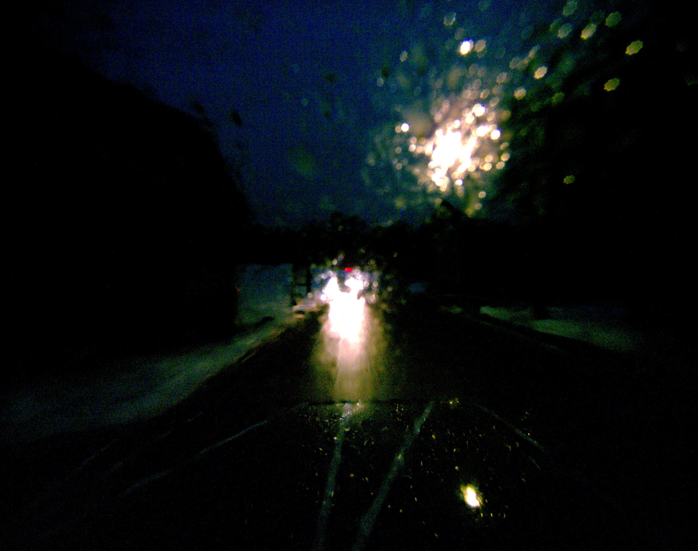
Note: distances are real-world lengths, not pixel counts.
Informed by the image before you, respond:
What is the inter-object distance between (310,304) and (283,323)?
5159 millimetres

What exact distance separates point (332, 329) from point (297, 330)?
3.69 ft

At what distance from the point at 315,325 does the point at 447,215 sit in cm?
2252

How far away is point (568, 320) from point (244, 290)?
1782 cm

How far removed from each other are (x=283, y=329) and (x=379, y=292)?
14143 mm

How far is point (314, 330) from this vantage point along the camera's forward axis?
7708 millimetres

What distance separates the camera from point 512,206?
7473mm

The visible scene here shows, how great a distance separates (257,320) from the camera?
31.8ft

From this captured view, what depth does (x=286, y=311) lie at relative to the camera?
1103 centimetres

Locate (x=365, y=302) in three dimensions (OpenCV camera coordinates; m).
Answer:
(0.88, 1.37, 13.94)

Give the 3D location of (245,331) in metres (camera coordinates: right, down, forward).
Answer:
(-3.46, 1.77, 8.06)

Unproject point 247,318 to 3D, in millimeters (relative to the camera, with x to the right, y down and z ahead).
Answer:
(-4171, 1617, 9911)

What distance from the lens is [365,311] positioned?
35.2ft

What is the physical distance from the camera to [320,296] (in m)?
17.8

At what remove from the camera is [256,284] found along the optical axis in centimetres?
2127

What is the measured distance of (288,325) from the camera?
8239 millimetres

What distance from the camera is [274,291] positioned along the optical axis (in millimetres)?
18665

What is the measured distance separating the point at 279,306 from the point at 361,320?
617 centimetres
